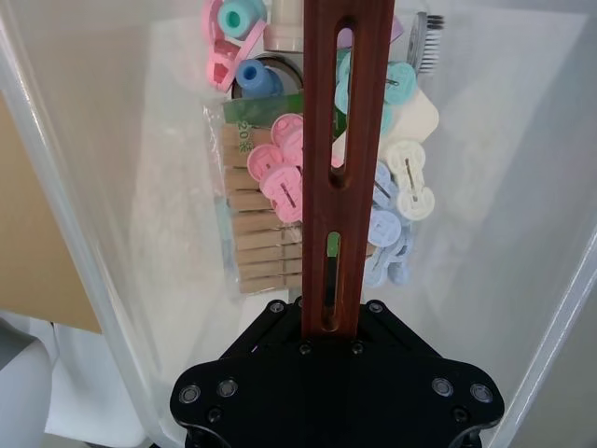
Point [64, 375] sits 67.5 centimetres from the camera.
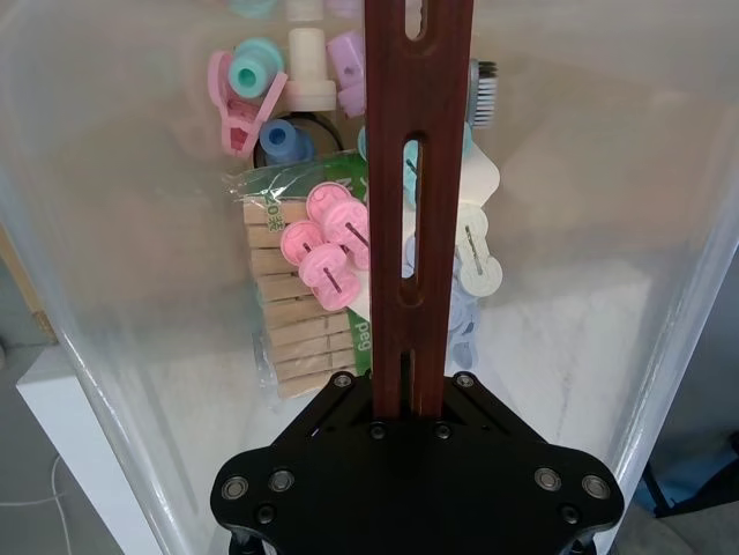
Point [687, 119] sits 33.2 centimetres from the camera.
